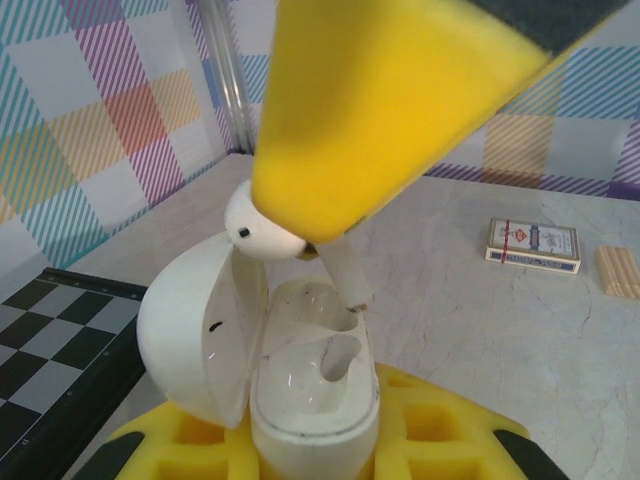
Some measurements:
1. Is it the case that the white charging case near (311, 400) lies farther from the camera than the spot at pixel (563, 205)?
no
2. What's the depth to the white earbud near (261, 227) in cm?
6.4
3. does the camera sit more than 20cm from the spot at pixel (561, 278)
yes
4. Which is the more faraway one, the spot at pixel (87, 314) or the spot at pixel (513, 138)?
spot at pixel (513, 138)
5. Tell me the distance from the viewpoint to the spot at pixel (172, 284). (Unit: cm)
6.1
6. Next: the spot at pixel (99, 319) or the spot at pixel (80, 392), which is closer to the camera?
spot at pixel (80, 392)
